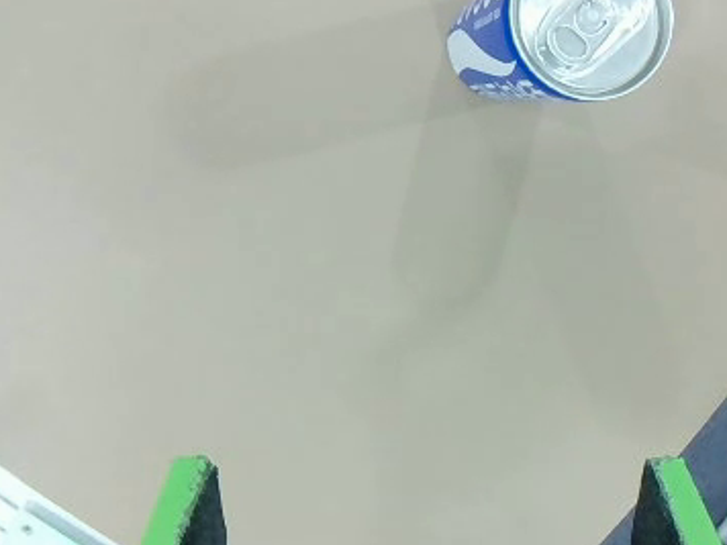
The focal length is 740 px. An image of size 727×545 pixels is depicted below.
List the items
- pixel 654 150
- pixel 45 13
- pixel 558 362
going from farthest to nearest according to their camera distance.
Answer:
pixel 558 362
pixel 654 150
pixel 45 13

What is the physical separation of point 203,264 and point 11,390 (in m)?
0.133

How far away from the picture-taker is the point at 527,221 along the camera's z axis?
0.356 meters

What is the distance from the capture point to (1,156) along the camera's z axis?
13.29 inches

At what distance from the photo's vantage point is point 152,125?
0.338 m

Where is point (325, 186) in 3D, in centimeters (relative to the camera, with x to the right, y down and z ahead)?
(-1.8, -4.1, 34.8)

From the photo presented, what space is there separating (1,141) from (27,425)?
0.152 m

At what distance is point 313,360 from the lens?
36.8 cm

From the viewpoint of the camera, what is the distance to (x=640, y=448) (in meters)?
0.388

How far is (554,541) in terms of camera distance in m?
0.400

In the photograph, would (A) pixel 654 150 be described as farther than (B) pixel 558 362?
No

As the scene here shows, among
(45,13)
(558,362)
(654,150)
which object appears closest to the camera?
(45,13)

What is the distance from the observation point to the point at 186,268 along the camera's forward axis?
355 millimetres

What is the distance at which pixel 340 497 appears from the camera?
387 millimetres

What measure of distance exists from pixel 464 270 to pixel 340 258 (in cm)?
6.1

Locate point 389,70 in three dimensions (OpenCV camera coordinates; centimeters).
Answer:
(1.1, -9.5, 33.7)

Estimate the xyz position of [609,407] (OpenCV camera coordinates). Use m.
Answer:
(0.133, 0.073, 0.381)

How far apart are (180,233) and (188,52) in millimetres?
87

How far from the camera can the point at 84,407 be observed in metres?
0.370

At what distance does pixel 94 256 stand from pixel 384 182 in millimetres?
148

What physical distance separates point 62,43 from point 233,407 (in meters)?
0.202

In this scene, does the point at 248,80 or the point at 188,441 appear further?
the point at 188,441
